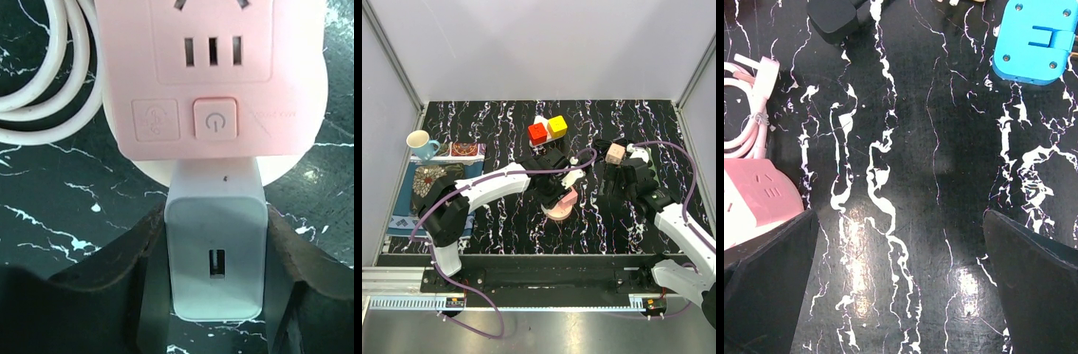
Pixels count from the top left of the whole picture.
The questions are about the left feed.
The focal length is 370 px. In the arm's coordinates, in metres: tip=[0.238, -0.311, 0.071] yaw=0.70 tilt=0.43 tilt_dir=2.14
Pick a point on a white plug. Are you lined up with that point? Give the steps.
White plug: at (212, 255)
Where the gripper would land: (220, 206)
Gap right in the picture ≈ -0.004 m
Gap up in the picture ≈ 0.002 m
Picture right, in the arm's axes = (cos(yaw), sin(yaw)) = (cos(0.70), sin(0.70)) = (0.765, 0.644)
Picture up, in the arm's axes = (-sin(yaw), cos(yaw)) = (-0.644, 0.765)
Move = gap right * picture right + gap up * picture up = -0.004 * (0.765, 0.644) + 0.002 * (-0.644, 0.765) = (-0.004, -0.001) m
New position = tip + move = (0.238, -0.311) + (-0.004, -0.001) = (0.234, -0.312) m
Length of the move = sqrt((-0.004)^2 + (-0.001)^2) = 0.004 m
Lined up (within 0.02 m)? 0.004 < 0.02, so yes
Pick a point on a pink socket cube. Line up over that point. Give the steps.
Pink socket cube: at (210, 33)
Where the gripper would land: (220, 206)
Gap right in the picture ≈ -0.005 m
Gap up in the picture ≈ 0.069 m
Picture right, in the arm's axes = (cos(yaw), sin(yaw)) = (cos(0.70), sin(0.70)) = (0.765, 0.644)
Picture up, in the arm's axes = (-sin(yaw), cos(yaw)) = (-0.644, 0.765)
Move = gap right * picture right + gap up * picture up = -0.005 * (0.765, 0.644) + 0.069 * (-0.644, 0.765) = (-0.048, 0.050) m
New position = tip + move = (0.238, -0.311) + (-0.048, 0.050) = (0.190, -0.261) m
Length of the move = sqrt((-0.048)^2 + 0.050^2) = 0.069 m
Lined up before the move (within 0.02 m)? 0.069 >= 0.02, so no
